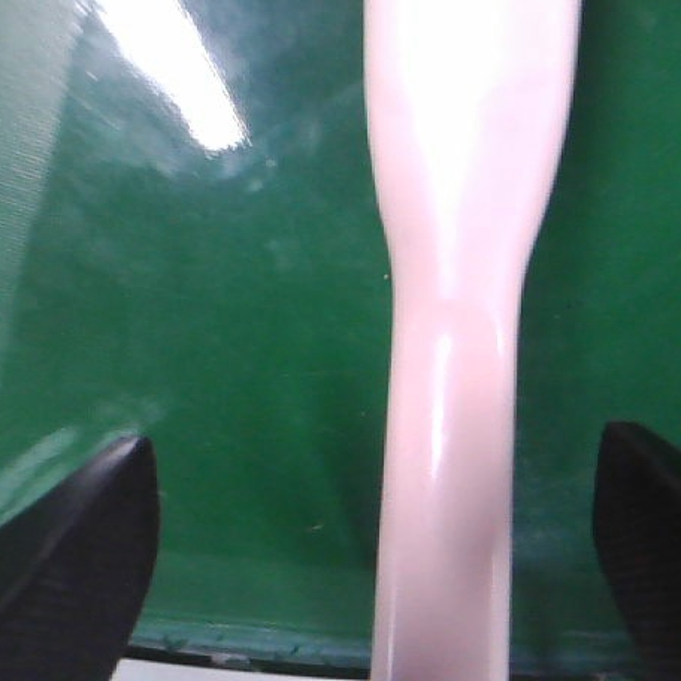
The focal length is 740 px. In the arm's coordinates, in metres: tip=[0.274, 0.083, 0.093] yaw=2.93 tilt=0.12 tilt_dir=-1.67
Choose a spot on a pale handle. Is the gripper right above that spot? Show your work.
Pale handle: pixel (469, 42)
Spot straight below the gripper: (373, 326)
Gap right in the picture ≈ 0.016 m
Gap up in the picture ≈ 0.071 m
Picture right, in the arm's axes = (cos(yaw), sin(yaw)) = (cos(2.93), sin(2.93)) = (-0.978, 0.210)
Picture up, in the arm's axes = (-sin(yaw), cos(yaw)) = (-0.210, -0.978)
Move = gap right × picture right + gap up × picture up = 0.016 × (-0.978, 0.210) + 0.071 × (-0.210, -0.978) = (-0.031, -0.066) m
Goal = tip + move = (0.274, 0.083) + (-0.031, -0.066) = (0.243, 0.017) m
Distance to move = √((-0.031)² + (-0.066)²) = 0.073 m
Lined up (within 0.02 m)? 0.073 ≥ 0.02, so no
